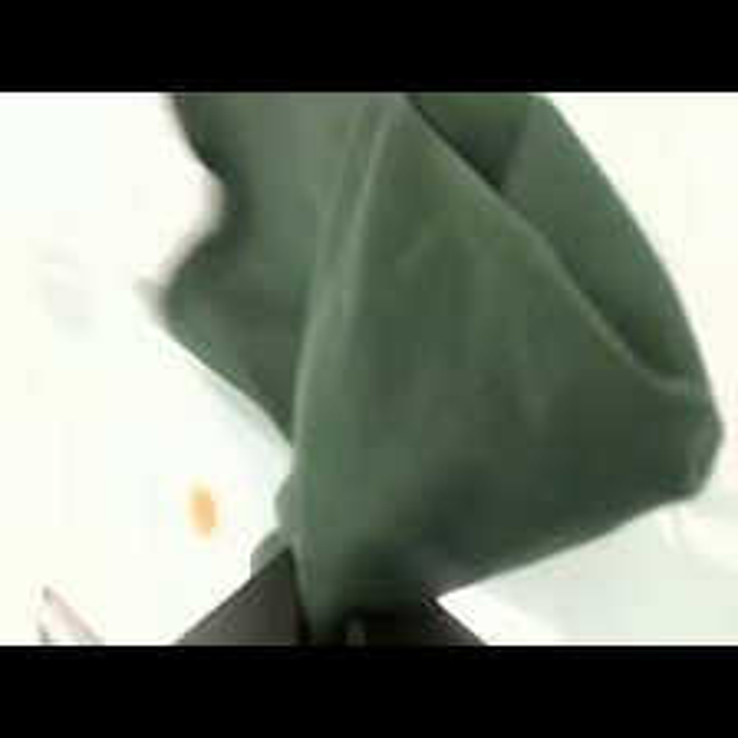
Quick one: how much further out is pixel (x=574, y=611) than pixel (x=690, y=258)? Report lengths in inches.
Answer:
2.1 inches
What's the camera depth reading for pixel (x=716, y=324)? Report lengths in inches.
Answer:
9.4 inches
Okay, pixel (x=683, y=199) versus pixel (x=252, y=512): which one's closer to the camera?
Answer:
pixel (x=683, y=199)
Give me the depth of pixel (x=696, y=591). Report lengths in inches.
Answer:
10.1 inches
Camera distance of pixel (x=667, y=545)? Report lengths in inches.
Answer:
10.3 inches
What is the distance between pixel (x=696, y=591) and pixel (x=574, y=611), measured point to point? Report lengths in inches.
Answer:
2.0 inches
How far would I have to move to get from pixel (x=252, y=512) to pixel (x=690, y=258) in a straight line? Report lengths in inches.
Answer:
11.5 inches
